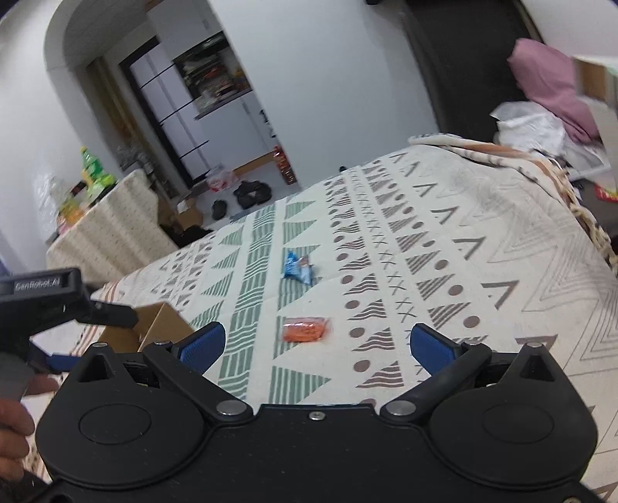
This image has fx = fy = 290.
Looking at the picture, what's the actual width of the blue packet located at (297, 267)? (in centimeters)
4.4 centimeters
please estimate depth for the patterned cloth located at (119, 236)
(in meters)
0.879 meters
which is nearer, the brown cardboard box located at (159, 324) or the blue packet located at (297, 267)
the brown cardboard box
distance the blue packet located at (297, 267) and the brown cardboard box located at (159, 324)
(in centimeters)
21.0 centimeters
